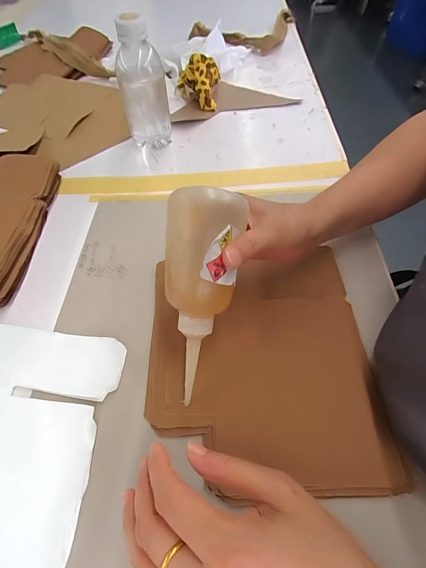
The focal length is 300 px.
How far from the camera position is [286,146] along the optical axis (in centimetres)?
51.3

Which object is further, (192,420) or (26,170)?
(26,170)

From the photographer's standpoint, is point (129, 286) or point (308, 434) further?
point (129, 286)

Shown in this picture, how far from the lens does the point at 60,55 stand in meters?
0.71

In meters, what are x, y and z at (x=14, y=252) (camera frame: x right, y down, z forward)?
(-0.235, -0.035, 0.343)

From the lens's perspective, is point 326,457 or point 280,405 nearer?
point 326,457

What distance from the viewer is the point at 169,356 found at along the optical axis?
0.28 metres

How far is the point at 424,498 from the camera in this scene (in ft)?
0.70

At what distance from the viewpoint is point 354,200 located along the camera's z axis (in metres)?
0.30

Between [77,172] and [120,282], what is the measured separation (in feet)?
0.81

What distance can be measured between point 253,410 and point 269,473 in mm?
91

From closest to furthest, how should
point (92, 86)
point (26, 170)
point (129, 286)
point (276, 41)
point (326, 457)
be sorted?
point (326, 457), point (129, 286), point (26, 170), point (92, 86), point (276, 41)

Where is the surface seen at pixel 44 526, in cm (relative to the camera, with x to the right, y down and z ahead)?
(-12.7, 18.4, 20.1)

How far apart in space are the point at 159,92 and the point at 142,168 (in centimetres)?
10.9

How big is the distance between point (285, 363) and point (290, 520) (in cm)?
14.7

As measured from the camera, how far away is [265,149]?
512 mm

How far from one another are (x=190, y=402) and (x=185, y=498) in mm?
115

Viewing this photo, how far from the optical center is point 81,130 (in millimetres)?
563

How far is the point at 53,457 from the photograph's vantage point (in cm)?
22.9

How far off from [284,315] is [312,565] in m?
0.20

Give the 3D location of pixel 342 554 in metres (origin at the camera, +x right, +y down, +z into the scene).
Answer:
(0.064, 0.133, 0.137)

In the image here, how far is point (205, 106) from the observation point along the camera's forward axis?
589 mm

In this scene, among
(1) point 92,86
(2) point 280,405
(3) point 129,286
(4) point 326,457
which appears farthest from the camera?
(1) point 92,86
